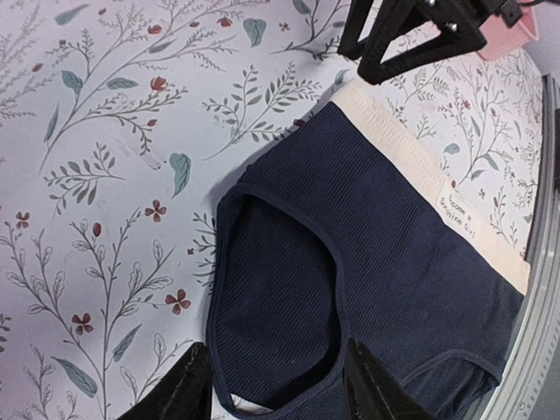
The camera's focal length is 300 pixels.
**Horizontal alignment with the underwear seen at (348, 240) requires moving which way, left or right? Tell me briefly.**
Aligning the TCP with the underwear seen at (348, 240) requires a shift to the right.

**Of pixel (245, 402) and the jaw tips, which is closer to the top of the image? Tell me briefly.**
The jaw tips are closer to the top edge than pixel (245, 402).

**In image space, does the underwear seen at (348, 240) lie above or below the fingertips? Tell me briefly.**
In the image, the underwear seen at (348, 240) is above the fingertips.

